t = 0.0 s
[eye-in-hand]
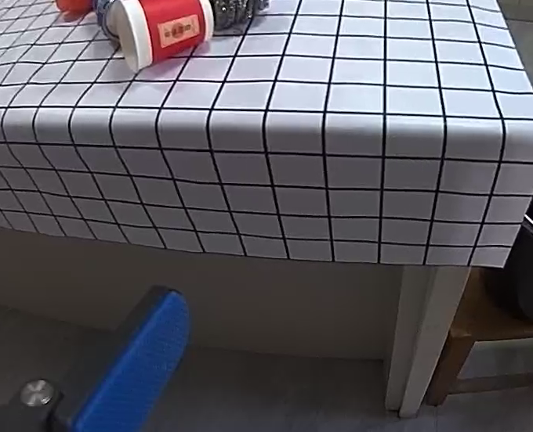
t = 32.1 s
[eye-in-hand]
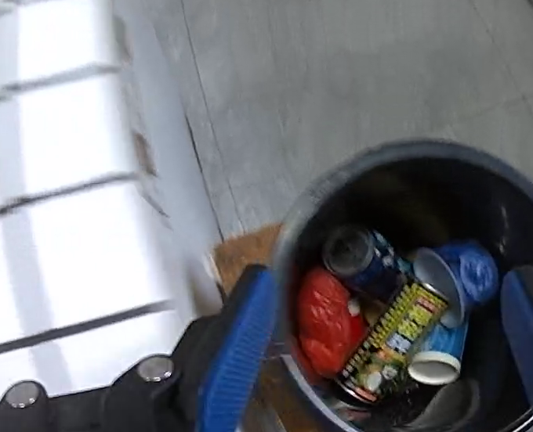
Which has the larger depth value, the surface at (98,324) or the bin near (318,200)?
The bin near (318,200)
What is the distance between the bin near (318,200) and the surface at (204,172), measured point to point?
0.730 m
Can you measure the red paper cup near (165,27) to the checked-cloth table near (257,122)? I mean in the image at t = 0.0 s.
0.129 m
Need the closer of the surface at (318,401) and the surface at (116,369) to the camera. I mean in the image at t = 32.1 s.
The surface at (116,369)
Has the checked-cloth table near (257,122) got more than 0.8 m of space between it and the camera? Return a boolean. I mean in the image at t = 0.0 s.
False
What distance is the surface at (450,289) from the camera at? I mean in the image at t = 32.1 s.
0.415 m
